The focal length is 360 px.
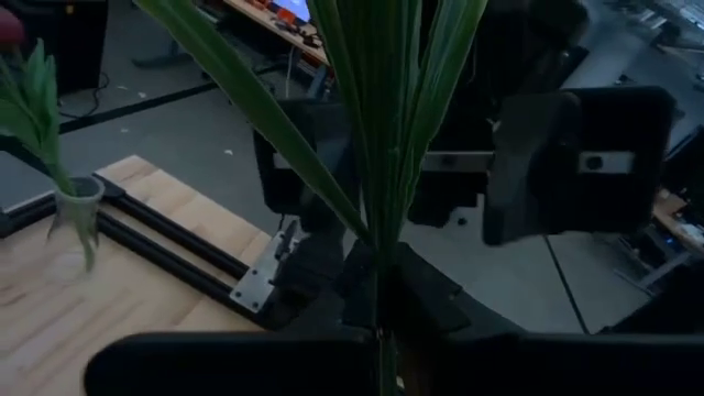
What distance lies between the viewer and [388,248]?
0.307ft

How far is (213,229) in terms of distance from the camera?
62.8cm

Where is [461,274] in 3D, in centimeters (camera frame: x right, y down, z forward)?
(73.7, 50.5, 245.0)

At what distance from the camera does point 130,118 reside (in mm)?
2074

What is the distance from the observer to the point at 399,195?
0.090 m

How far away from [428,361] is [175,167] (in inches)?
83.94

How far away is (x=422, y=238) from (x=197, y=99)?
192.7cm

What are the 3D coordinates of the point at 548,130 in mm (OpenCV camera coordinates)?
(74, -27, 135)

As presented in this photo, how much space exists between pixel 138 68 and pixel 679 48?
17.649ft

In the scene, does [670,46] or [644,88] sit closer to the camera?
[644,88]

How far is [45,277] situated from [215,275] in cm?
20.4

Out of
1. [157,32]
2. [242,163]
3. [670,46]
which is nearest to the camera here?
[242,163]

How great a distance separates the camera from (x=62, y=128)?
1759mm

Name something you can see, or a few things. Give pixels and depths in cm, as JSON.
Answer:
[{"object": "long green stem", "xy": [384, 131], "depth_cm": 8.6}]

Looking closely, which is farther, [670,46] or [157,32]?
[670,46]

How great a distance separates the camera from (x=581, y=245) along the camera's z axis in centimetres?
389.0

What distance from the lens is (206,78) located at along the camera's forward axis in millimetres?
2911

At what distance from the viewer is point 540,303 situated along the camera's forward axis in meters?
2.635
